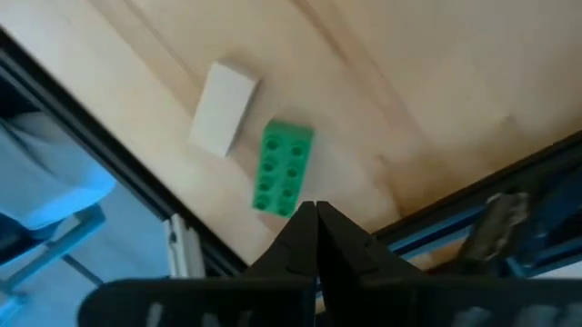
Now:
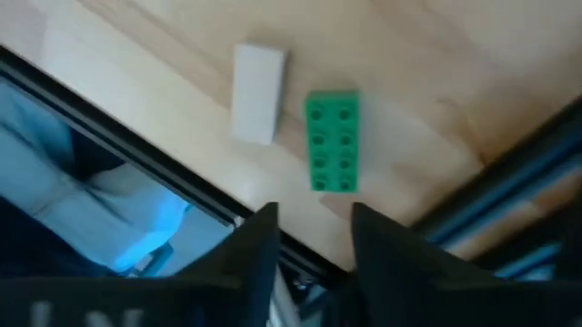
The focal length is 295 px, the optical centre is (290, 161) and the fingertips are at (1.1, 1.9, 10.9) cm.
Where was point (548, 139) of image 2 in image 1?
[463, 202]
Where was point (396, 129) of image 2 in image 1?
[338, 170]
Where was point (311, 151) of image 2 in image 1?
[259, 174]
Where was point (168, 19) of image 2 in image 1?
[156, 23]
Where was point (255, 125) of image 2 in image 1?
[214, 137]
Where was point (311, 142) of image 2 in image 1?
[261, 166]
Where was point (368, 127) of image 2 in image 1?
[315, 163]
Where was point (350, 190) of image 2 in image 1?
[287, 216]
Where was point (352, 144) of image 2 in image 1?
[297, 178]
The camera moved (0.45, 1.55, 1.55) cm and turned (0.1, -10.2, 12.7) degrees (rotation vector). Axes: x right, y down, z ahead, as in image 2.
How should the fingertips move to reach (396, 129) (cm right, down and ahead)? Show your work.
In image 1: (338, 170)
Lens distortion: small
Without the rotation = (338, 170) rotated by (-0.1, 10.2, -12.7) degrees = (395, 154)
Parallax in y = 154 - 129 = 25 px
Pixels from centre = 154 - 161 = -7 px
Depth = (focal length × move down - pixels from centre × move ahead) / parallax = (295 × 1.55 - (-7) × 1.55) / 25 = (457.25 - (-10.85)) / 25 = 468.1 / 25 = 18.7 cm
Right of the camera = (x - centre x) × depth / focal length = (396 - 290) × 18.7 / 295 = 6.7 cm
Down from the camera = (y - centre y) × depth / focal length = (129 - 161) × 18.7 / 295 = -2.0 cm
Offset = (right, down, depth) - fingertips = (6.7, -2.0, 18.7) - (1.1, 1.9, 10.9) = (5.6, -3.9, 7.8) cm
Would the fingertips close on that exact spot? no
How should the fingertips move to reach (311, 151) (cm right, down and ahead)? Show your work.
In image 1: (259, 174)
Lens distortion: small
Without the rotation = (259, 174) rotated by (-0.1, 10.2, -12.7) degrees = (315, 175)
Parallax in y = 175 - 151 = 24 px
Pixels from centre = 175 - 161 = 14 px
Depth = (focal length × move down - pixels from centre × move ahead) / parallax = (295 × 1.55 - 14 × 1.55) / 24 = (457.25 - 21.7) / 24 = 435.55 / 24 = 18.1 cm
Right of the camera = (x - centre x) × depth / focal length = (311 - 290) × 18.1 / 295 = 1.3 cm
Down from the camera = (y - centre y) × depth / focal length = (151 - 161) × 18.1 / 295 = -0.6 cm
Offset = (right, down, depth) - fingertips = (1.3, -0.6, 18.1) - (1.1, 1.9, 10.9) = (0.2, -2.5, 7.2) cm
Would the fingertips close on that exact spot? no
